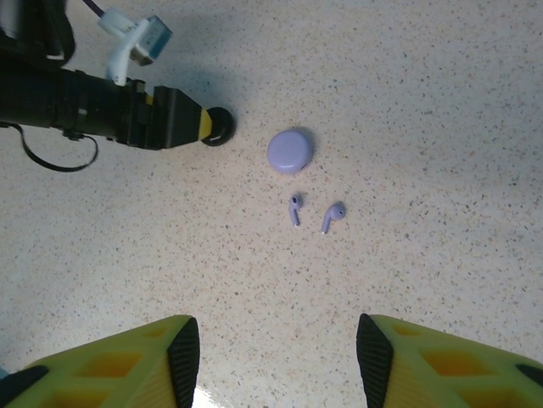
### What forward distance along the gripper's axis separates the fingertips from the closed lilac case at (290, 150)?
Approximately 27.5 cm

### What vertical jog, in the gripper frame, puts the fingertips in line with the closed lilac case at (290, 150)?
Down 3.0 cm

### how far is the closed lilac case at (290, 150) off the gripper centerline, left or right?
Right 1.6 cm

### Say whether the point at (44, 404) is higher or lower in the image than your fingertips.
Lower

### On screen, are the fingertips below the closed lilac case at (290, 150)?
Yes

